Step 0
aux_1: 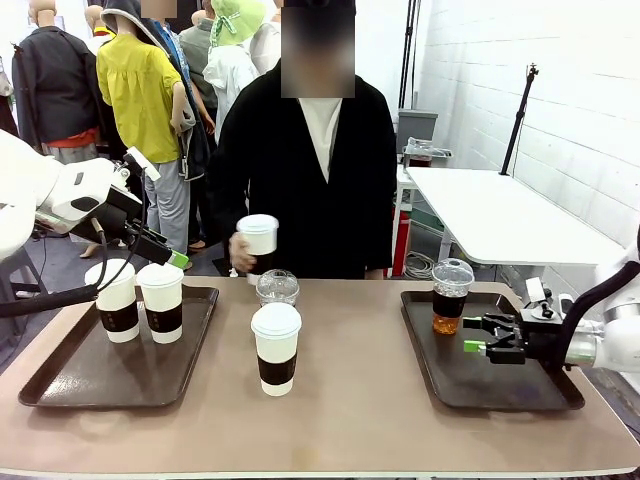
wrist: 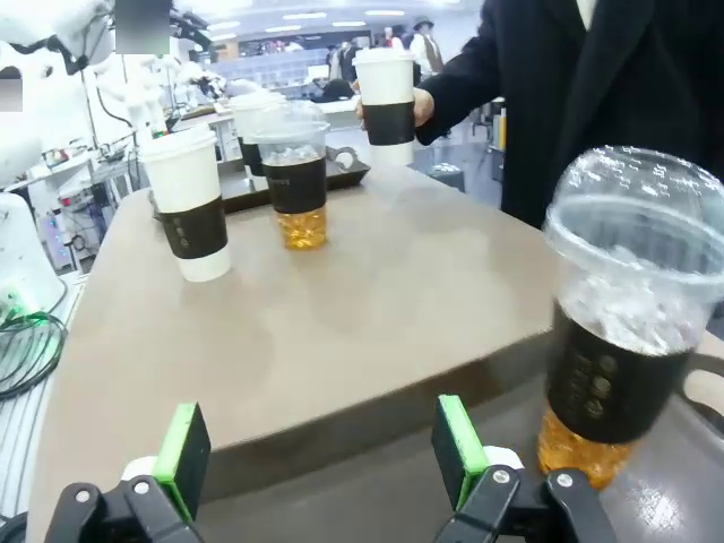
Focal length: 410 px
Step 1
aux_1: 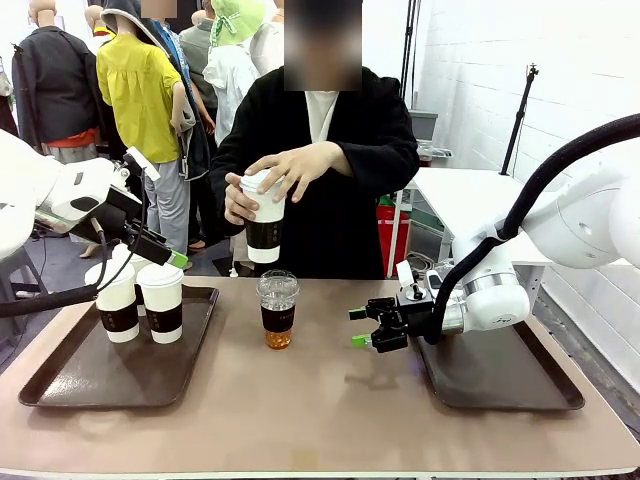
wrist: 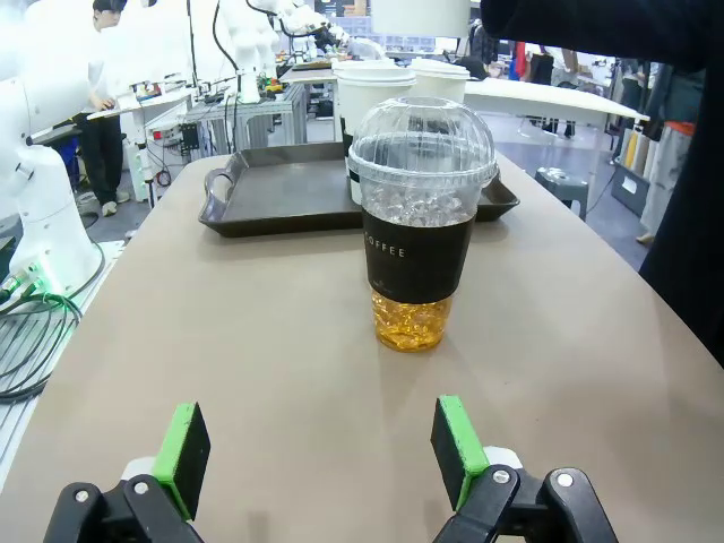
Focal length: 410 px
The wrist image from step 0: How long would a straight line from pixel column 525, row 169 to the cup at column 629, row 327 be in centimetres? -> 48.9 cm
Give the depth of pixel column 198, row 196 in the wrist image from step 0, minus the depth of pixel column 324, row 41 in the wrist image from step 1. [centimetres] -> -175.4 cm
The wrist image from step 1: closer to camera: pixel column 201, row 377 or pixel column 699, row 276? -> Pixel column 201, row 377
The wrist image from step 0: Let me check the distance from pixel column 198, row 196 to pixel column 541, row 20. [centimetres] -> 48.8 cm
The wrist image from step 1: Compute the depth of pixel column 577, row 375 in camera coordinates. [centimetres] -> 27.7 cm
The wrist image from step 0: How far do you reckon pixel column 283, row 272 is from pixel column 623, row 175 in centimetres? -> 37.9 cm
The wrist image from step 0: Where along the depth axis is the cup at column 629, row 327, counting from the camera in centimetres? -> 13.3 cm
